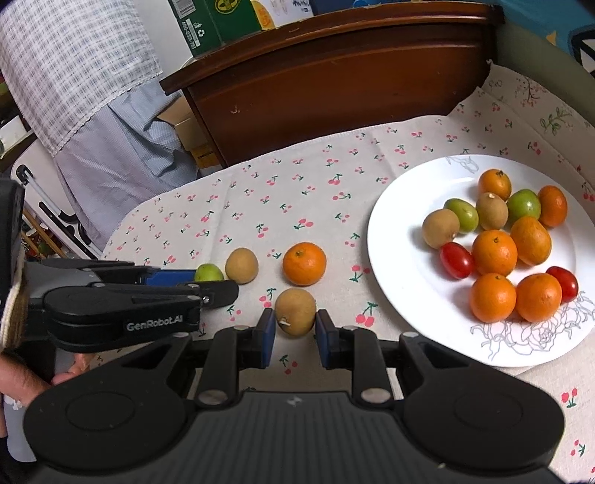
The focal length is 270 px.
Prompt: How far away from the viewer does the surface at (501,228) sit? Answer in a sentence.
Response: The surface at (501,228) lies at roughly 16.3 cm from the camera.

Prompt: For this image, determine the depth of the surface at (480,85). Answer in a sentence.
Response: As far as I can tell, the surface at (480,85) is 26.5 cm from the camera.

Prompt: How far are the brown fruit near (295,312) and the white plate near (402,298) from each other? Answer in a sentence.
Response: The brown fruit near (295,312) and the white plate near (402,298) are 6.7 cm apart.

